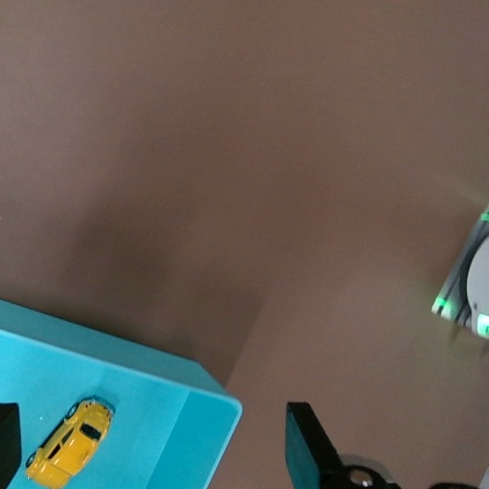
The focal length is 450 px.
[request] is the car thinner than 30 mm across
(Y/N)
[reply] N
[request] How big is the car along its longest side? A rough figure will do.
[reply] about 102 mm
[request] How far into the scene is the car, counting from the camera? A rough figure will do.
[reply] about 461 mm
